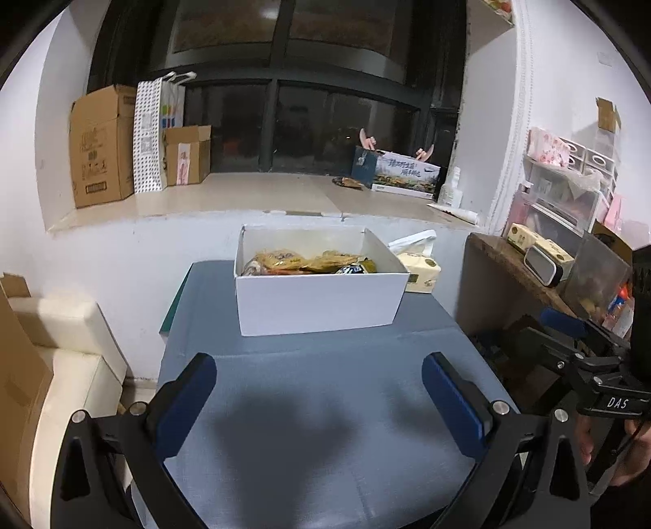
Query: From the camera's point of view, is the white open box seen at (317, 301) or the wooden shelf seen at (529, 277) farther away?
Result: wooden shelf
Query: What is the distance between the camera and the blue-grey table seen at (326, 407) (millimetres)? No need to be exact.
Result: 314
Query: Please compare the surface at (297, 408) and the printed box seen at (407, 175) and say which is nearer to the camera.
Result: surface at (297, 408)
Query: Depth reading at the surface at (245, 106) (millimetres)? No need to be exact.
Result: 827
